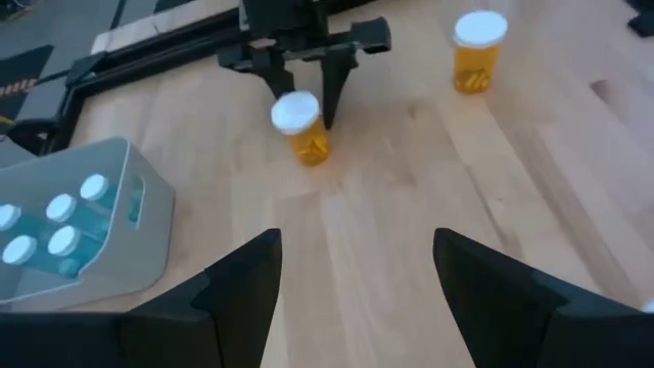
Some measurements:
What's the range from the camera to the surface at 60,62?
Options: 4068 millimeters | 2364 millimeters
2364 millimeters
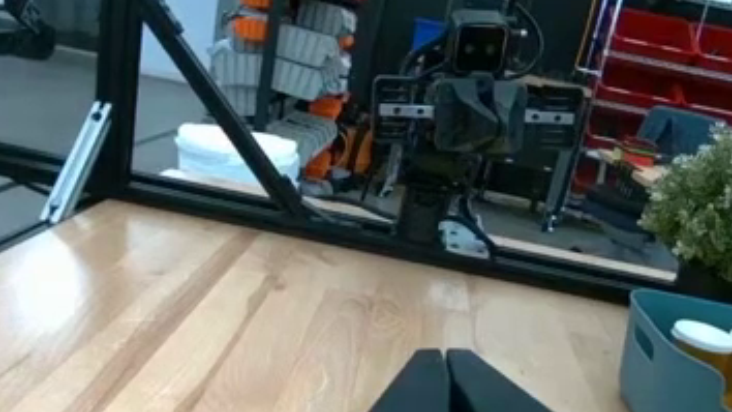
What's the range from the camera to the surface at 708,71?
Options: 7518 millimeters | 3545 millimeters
3545 millimeters
